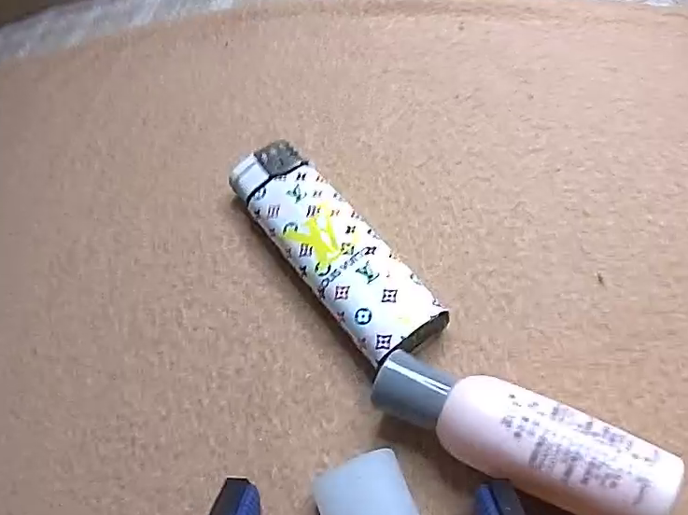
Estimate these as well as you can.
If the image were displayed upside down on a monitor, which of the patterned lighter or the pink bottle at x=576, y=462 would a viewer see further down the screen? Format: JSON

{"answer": "the patterned lighter"}

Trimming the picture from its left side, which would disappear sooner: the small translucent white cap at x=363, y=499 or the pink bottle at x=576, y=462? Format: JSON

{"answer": "the small translucent white cap"}

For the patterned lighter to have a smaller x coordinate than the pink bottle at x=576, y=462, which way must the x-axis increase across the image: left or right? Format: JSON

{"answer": "right"}

